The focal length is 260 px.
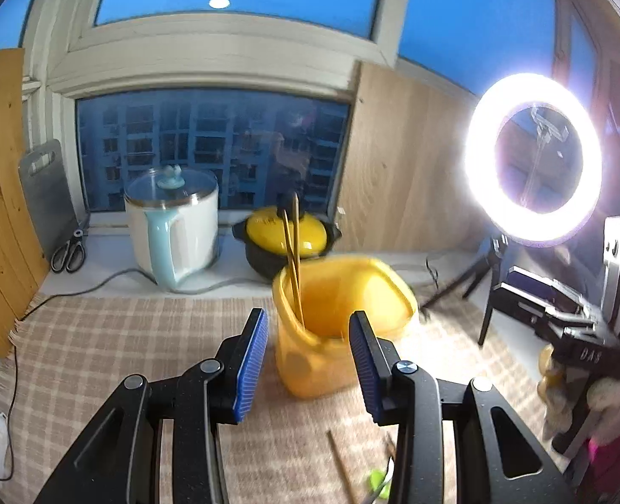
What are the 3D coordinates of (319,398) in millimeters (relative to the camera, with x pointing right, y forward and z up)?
(12, 294, -185)

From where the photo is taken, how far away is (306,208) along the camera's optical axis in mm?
651

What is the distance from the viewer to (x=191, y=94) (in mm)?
419

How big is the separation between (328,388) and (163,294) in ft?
0.969

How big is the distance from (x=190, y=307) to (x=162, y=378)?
12.9 cm

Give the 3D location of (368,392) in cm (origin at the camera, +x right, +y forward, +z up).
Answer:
(2.0, 7.8, -4.7)

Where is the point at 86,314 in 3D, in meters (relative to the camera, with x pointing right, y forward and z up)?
(-0.354, 0.295, -0.100)

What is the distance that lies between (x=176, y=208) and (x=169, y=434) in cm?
29.9

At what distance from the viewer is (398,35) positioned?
1.272 feet

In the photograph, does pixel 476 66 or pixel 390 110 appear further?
pixel 476 66

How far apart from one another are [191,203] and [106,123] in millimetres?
333

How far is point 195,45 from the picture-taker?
0.317 meters

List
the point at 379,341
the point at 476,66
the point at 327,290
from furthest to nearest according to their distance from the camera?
the point at 476,66, the point at 327,290, the point at 379,341

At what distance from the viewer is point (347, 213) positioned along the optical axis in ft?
1.784

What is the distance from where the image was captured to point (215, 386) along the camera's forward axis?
70mm

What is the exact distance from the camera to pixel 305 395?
0.283m

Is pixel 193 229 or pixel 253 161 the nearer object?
pixel 193 229

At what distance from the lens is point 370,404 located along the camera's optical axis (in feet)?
0.240

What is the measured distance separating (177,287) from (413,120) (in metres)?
0.560

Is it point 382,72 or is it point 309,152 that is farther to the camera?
point 309,152

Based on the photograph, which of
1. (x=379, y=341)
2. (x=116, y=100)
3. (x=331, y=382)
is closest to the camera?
(x=379, y=341)

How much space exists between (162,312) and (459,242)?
0.764m

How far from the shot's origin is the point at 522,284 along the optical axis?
0.656 ft
